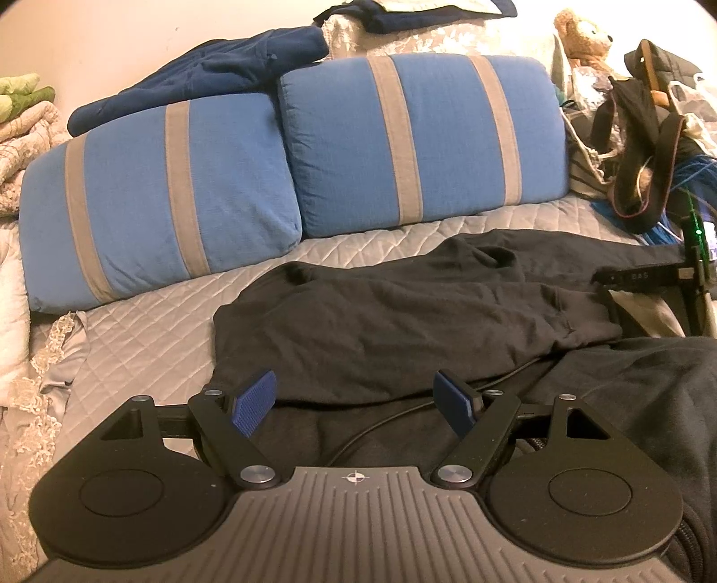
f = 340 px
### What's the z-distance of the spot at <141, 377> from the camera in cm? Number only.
35.8

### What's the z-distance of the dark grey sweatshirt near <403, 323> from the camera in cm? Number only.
32.6

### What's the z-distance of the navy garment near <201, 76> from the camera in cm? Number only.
46.0

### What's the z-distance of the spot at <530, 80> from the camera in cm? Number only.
50.7

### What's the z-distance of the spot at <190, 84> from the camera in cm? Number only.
45.1

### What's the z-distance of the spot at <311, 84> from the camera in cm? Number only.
47.8

